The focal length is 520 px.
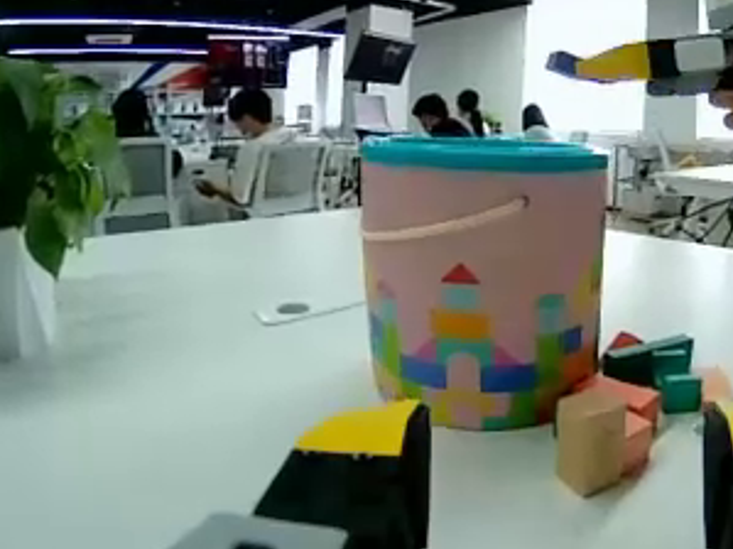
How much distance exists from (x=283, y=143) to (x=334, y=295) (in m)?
2.068

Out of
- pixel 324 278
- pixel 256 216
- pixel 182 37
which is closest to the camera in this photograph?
pixel 324 278

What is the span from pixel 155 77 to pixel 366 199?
22.540 ft

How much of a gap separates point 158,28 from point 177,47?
413mm

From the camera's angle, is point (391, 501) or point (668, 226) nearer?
point (391, 501)

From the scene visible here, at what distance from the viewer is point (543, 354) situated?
1.123 feet

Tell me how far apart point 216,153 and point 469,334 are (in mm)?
3119

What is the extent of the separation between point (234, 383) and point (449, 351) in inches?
8.38

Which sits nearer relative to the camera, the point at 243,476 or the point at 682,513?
the point at 682,513

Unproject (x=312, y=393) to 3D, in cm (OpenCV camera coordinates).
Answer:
(-5.1, 10.1, 43.8)

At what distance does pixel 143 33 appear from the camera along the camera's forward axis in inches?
239.02

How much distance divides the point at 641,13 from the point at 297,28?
4446 mm

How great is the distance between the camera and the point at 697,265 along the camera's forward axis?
69.0 centimetres

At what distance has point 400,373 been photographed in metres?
0.387

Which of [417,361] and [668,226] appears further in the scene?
[668,226]

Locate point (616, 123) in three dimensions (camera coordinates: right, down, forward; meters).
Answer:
(2.499, -1.522, 4.599)

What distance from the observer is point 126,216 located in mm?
2595

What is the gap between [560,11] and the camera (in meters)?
4.850

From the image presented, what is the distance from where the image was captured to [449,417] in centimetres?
37.0

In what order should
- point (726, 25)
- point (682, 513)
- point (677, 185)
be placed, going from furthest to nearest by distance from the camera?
point (677, 185)
point (726, 25)
point (682, 513)

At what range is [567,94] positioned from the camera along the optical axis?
4.965 metres

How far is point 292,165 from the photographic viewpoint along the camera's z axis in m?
2.709

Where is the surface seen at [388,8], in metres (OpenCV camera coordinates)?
(0.103, -3.169, 5.699)
